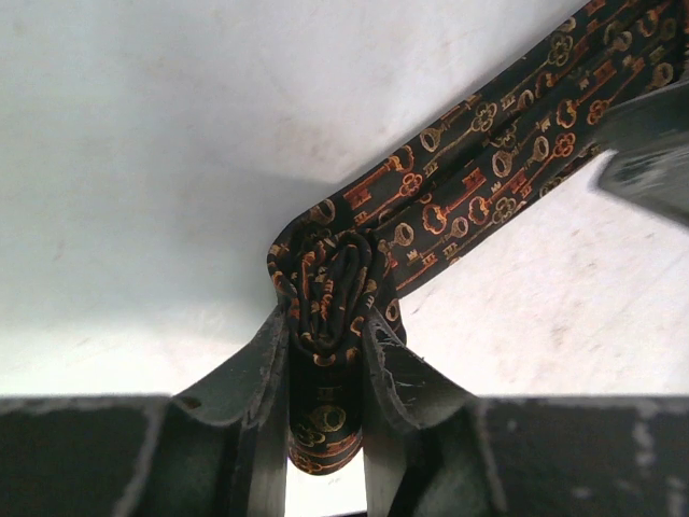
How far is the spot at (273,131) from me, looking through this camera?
14.4 cm.
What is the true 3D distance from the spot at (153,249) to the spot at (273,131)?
5.2 cm.
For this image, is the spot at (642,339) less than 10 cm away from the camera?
No.
